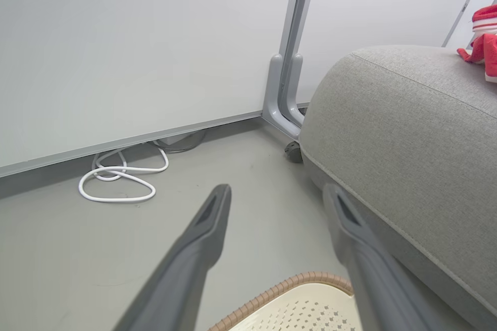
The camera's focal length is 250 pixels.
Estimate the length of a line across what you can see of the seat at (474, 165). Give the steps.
True span ~ 34.4 cm
Edge pixels: (440, 297), (496, 84)
Apparent span = sqrt((496 - 440)**2 + (297 - 84)**2) = 220 px
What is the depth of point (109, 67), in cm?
42.7
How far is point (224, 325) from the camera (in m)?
0.23
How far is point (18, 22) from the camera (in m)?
0.32
